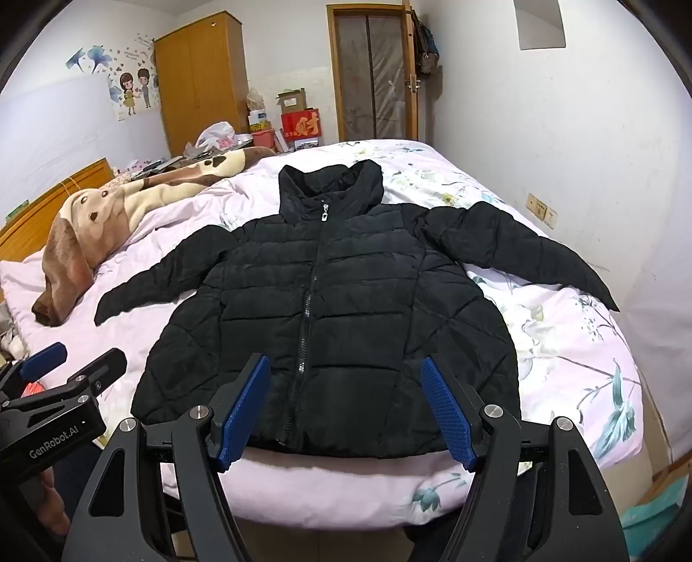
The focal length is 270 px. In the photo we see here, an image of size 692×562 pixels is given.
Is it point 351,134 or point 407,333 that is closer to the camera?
point 407,333

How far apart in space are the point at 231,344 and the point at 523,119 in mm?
1693

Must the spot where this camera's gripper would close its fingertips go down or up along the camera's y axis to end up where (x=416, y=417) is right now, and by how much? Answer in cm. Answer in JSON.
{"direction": "down", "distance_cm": 8.8}

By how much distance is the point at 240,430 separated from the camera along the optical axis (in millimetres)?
75

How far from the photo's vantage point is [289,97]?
2197 mm

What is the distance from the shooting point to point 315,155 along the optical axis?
1.173 meters

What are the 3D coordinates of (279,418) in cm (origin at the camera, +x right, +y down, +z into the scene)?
(-6.5, 12.9, 24.1)

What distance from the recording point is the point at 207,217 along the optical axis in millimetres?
772

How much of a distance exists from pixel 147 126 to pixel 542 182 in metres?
3.065

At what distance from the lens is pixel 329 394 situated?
0.885ft

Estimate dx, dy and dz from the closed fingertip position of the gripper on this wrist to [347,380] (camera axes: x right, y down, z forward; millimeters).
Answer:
(3, 63, 153)

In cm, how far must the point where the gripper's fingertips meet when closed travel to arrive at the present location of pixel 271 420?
16.1

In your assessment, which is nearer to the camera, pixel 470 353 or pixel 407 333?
pixel 470 353

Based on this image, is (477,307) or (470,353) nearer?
(470,353)

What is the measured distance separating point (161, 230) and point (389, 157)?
0.921m

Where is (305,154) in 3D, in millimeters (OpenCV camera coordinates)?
(-192, -674, 1195)

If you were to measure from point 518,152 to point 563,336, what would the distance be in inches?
56.71

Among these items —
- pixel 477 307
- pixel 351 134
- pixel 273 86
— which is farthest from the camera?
pixel 351 134

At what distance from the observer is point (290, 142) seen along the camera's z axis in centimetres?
249.5

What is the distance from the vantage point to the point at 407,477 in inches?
8.44

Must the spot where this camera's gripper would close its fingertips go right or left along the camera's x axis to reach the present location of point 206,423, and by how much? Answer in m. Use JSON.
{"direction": "left", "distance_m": 0.045}

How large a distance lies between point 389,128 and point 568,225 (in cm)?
262.3

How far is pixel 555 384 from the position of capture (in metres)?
0.214

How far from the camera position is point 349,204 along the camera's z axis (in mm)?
598

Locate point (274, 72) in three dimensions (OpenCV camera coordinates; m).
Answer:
(-0.743, -2.338, 2.074)

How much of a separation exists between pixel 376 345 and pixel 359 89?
3.242m

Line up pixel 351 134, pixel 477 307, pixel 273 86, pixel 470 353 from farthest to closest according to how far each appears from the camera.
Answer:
pixel 351 134 > pixel 273 86 > pixel 477 307 > pixel 470 353
